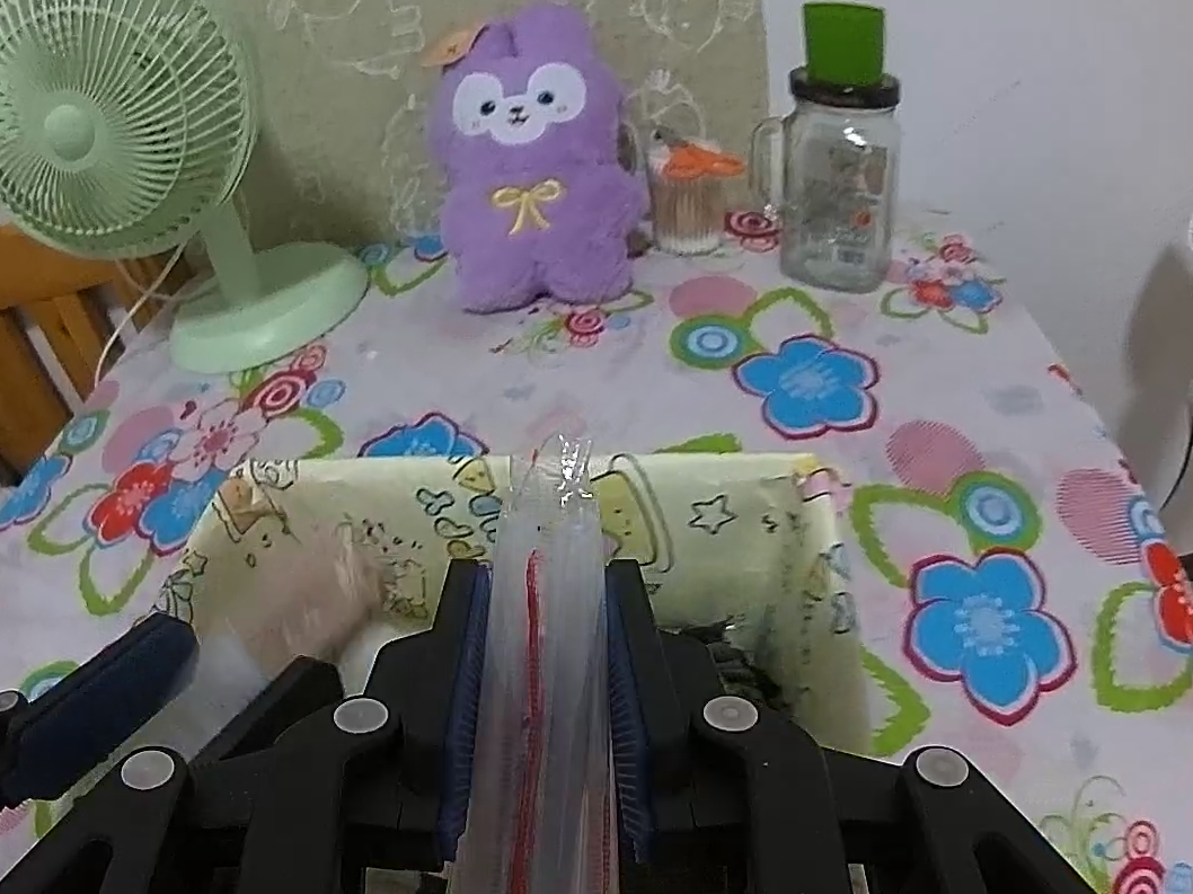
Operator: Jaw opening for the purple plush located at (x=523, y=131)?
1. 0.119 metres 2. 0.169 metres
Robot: 1
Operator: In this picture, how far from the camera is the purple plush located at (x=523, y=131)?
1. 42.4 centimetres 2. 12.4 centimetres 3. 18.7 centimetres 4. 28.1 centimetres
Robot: 1
